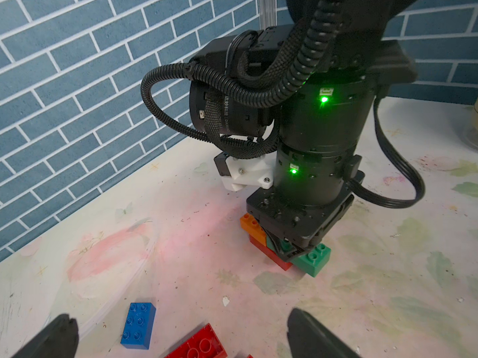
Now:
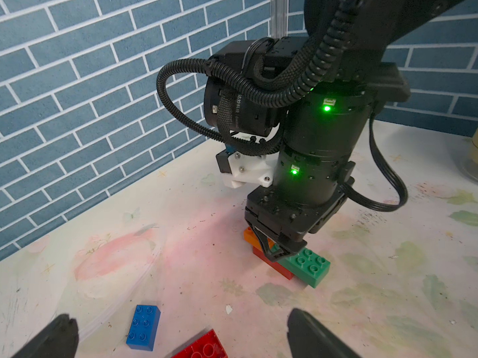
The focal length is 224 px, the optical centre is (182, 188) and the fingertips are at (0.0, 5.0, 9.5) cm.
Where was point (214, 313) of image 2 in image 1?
[210, 306]
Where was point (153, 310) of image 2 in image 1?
[148, 308]
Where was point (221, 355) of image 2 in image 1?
[219, 350]
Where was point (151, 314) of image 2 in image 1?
[145, 311]
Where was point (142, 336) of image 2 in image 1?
[136, 335]
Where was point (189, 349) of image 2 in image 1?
[185, 345]
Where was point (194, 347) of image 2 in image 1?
[190, 343]
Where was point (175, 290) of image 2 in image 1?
[170, 284]
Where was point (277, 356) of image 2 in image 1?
[277, 347]
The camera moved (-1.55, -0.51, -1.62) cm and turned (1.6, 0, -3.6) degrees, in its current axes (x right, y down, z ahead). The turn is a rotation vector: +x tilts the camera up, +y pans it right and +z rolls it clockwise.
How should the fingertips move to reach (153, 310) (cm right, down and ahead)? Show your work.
Match in image 1: (148, 308)
Lens distortion: small
Corrected for the turn = (148, 308) rotated by (-1.6, 0, 3.6) degrees = (140, 314)
Disparity in x = 140 − 153 = -13 px
Pixels from centre = 140 − 182 = -42 px
Depth = (focal length × move right − pixels from centre × move ahead) ÷ disparity = (224 × (-1.55) − (-42) × (-1.62)) ÷ (-13) = (-347.2 − 68.04) ÷ (-13) = -415.24 ÷ (-13) = 31.9 cm
Right of the camera ≈ -4.0 cm
Down from the camera ≈ 16.2 cm
Offset = (right, down, depth) − fingertips = (-4.0, 16.2, 31.9) − (0.0, 5.0, 9.5) = (-4.0, 11.2, 22.4) cm
Between the fingers? no
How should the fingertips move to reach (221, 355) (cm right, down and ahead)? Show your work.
Match in image 1: (219, 350)
Lens distortion: small
Corrected for the turn = (219, 350) rotated by (-1.6, 0, 3.6) degrees = (209, 362)
Disparity in x = 209 − 221 = -12 px
Pixels from centre = 209 − 182 = 27 px
Depth = (focal length × move right − pixels from centre × move ahead) ÷ disparity = (224 × (-1.55) − 27 × (-1.62)) ÷ (-12) = (-347.2 − (-43.74)) ÷ (-12) = -303.46 ÷ (-12) = 25.3 cm
Right of the camera ≈ 4.5 cm
Down from the camera ≈ 17.6 cm
Offset = (right, down, depth) − fingertips = (4.5, 17.6, 25.3) − (0.0, 5.0, 9.5) = (4.5, 12.6, 15.8) cm
Between the fingers? no
